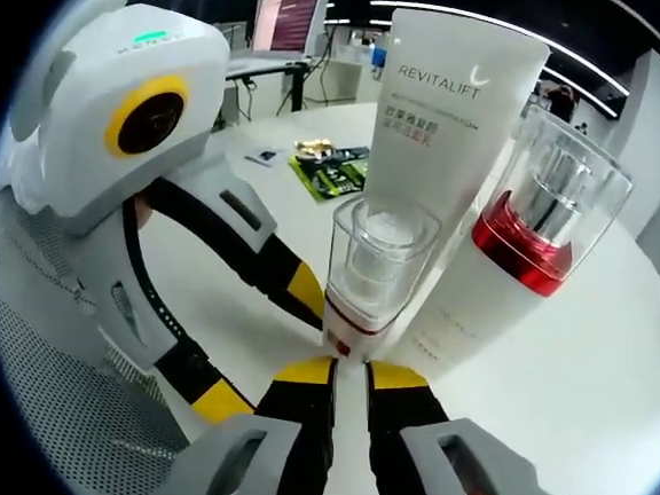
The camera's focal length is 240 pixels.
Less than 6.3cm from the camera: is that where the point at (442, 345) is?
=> no
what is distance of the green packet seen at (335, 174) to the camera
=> 31.4cm
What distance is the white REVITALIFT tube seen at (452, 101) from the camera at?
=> 6.1cm
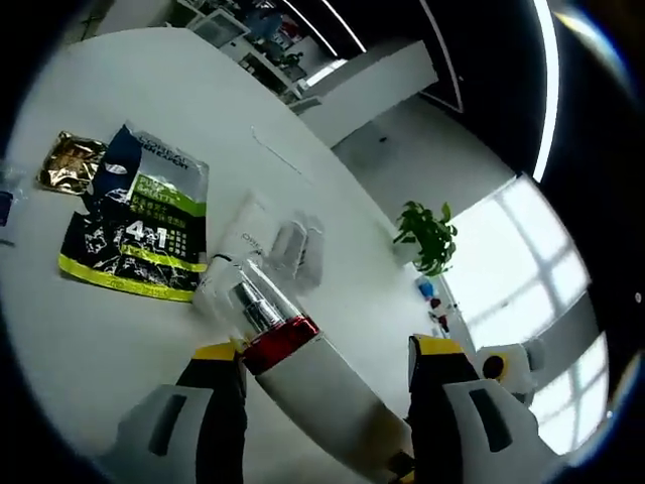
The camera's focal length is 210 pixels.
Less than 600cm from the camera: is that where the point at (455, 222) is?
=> yes
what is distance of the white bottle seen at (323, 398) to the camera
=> 7.2cm
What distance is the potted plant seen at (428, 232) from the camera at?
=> 90.4cm
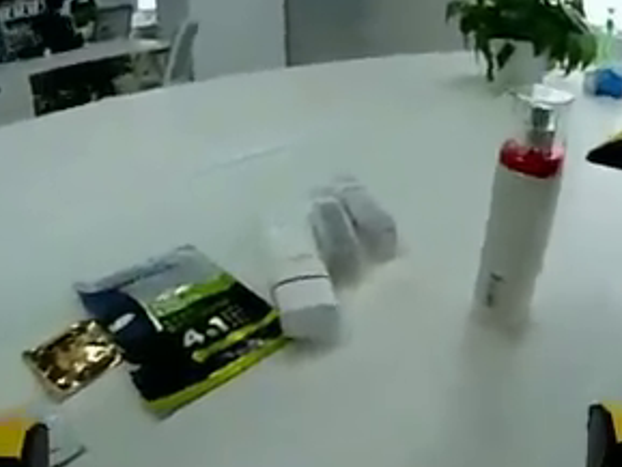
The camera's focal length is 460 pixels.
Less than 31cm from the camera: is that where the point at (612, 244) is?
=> no
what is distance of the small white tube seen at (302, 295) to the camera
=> 30.4cm
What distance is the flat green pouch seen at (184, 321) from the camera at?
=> 32.2cm
